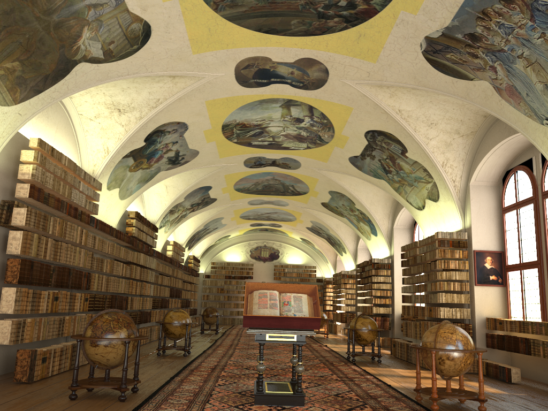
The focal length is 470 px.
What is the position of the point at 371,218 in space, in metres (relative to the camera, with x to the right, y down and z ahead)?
(4.48, 0.17, 21.87)

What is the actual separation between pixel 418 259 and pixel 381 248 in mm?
7614

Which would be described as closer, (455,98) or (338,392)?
(338,392)

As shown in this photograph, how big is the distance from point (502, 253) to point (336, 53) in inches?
290

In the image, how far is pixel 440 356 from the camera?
7923mm

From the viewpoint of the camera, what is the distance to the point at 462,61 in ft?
31.5

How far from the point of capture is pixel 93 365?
789cm

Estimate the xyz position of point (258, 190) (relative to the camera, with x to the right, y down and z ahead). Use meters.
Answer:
(-0.83, -1.27, 24.88)

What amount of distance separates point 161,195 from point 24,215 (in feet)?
38.0

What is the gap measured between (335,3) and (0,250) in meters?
8.29

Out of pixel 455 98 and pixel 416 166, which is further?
pixel 416 166

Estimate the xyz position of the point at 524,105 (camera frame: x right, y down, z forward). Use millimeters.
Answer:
(4946, -2156, 9361)

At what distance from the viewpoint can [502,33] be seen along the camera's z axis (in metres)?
8.39

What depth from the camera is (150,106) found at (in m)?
12.8

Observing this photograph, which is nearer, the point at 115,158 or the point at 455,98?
the point at 455,98

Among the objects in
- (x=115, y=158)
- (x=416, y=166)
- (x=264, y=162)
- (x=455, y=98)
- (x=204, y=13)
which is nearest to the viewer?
(x=204, y=13)

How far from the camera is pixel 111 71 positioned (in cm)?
1027

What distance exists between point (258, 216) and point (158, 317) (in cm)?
1193

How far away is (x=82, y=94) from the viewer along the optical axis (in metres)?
12.0

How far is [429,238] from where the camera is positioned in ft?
47.3

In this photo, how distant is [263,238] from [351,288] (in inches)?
458

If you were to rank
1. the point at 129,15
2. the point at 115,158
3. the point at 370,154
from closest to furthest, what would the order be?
the point at 129,15 < the point at 115,158 < the point at 370,154

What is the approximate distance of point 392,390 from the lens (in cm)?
932
